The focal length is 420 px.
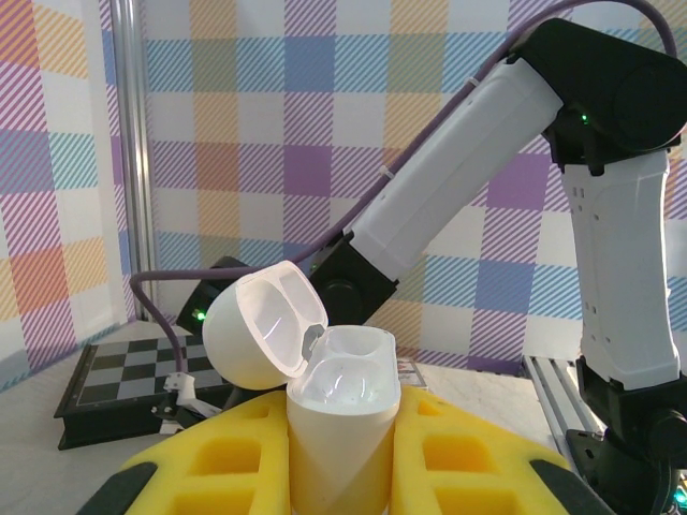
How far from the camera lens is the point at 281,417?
0.075m

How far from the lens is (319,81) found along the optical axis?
0.707 metres

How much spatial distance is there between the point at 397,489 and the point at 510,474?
0.051ft

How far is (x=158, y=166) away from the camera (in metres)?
0.811

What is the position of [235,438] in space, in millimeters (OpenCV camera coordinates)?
(-17, 29, 68)

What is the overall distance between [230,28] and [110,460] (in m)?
0.674

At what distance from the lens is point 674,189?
2.042 ft

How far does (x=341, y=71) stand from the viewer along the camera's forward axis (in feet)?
2.282

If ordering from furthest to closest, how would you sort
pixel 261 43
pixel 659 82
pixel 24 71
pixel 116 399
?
pixel 261 43 → pixel 24 71 → pixel 116 399 → pixel 659 82

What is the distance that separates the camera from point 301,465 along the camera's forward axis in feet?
0.231

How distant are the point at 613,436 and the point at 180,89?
2.678 feet

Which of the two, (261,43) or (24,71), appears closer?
(24,71)

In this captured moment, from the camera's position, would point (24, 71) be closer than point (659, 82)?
No

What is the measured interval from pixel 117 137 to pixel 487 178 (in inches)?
28.16

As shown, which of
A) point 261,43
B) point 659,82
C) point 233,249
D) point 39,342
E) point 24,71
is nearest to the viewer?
point 659,82

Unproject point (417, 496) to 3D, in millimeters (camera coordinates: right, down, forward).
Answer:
(10, 31, 54)

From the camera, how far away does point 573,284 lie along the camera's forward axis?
26.85 inches

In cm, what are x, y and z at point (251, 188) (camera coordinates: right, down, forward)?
(-15.8, -13.0, 77.8)

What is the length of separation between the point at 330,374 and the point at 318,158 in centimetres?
69.4

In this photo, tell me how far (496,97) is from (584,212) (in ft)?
0.410

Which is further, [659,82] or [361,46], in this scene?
[361,46]

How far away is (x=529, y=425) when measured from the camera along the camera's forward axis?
1.740 feet

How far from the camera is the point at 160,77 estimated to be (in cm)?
76.9
